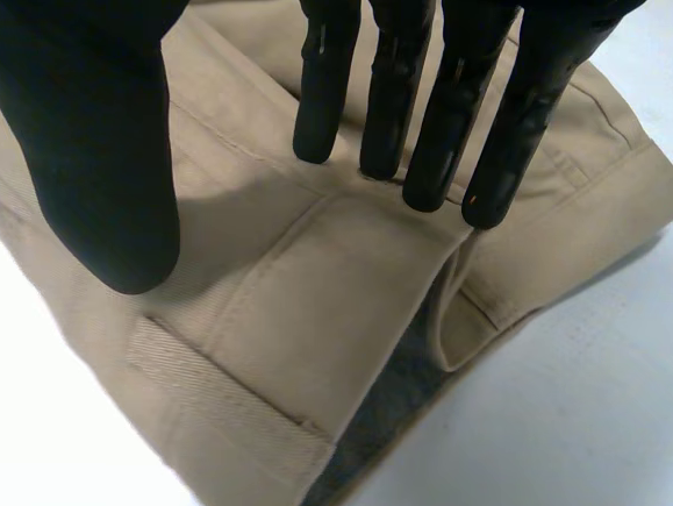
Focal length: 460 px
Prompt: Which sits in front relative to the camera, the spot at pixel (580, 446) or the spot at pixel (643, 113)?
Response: The spot at pixel (580, 446), by the look of it.

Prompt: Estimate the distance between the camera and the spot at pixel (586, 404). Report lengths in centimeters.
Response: About 19.8 cm.

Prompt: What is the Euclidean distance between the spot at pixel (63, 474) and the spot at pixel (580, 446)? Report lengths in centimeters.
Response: 20.4 cm

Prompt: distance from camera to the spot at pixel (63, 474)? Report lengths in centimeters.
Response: Roughly 16.8 cm.

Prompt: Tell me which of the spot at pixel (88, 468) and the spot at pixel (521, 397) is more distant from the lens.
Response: Farther: the spot at pixel (521, 397)

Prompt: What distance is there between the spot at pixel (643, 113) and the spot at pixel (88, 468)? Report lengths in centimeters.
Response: Best guess: 40.4 cm.

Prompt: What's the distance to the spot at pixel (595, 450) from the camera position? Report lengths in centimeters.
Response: Its depth is about 18.7 cm.

